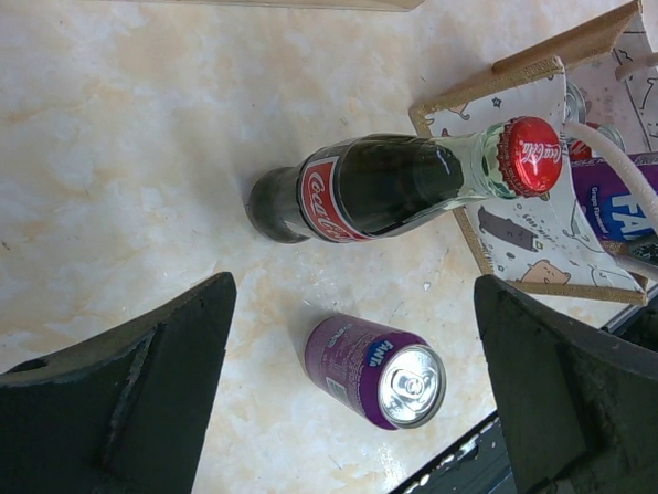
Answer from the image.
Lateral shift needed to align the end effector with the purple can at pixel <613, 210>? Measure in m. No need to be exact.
Right 0.18 metres
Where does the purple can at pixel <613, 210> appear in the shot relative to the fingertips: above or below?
Above
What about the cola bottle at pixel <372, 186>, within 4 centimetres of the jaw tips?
No
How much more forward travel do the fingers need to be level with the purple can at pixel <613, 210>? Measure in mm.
125 millimetres
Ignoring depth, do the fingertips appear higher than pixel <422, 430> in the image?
Yes
